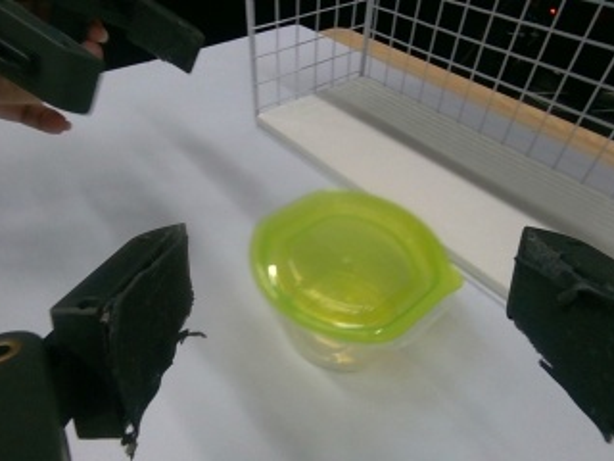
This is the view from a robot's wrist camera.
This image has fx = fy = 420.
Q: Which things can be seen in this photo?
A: Lidded tub, wire grid, gripper jaws, part of a hand, white table
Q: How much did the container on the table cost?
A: Can't tell from the photo.
Q: How do the surface at (60, 87) and the surface at (204, 310) compare, which is closer to the camera? Tell me briefly.
A: Should be the surface at (60, 87).
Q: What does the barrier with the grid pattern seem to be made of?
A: Metal wire
Q: Find how much deeper the surface at (317, 91) is than the green-lidded tub at (354, 266) in this image. Tell me briefly.
A: Approximately 9.1 in.
Q: What's the as-the-crow-flies distance from the surface at (60, 87) to the green-lidded tub at (354, 266)? Tell me briefly.
A: My estimate is 6.1 in.
Q: Pick the farther one: the surface at (104, 248) or the surface at (566, 412). Tell me briefly.
A: The farther one is the surface at (104, 248).
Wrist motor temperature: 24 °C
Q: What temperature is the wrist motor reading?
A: 24 °C
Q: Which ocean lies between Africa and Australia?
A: The Indian Ocean lies between Africa and Australia.
